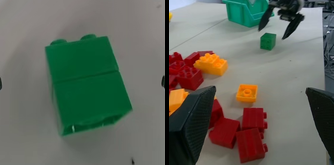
The point at (137, 156) has a depth from the camera of 4.7 in.
The block at (86, 83) has a depth from the camera of 4.2 in.
The point at (139, 155) has a depth from the camera of 4.7 in.
The point at (102, 106) has a depth from the camera of 4.1 in.
The point at (90, 76) has a depth from the camera of 4.3 in.
The point at (60, 133) has a depth from the camera of 4.8 in.
From the viewpoint of this photo, the point at (37, 21) is 5.9 in away.
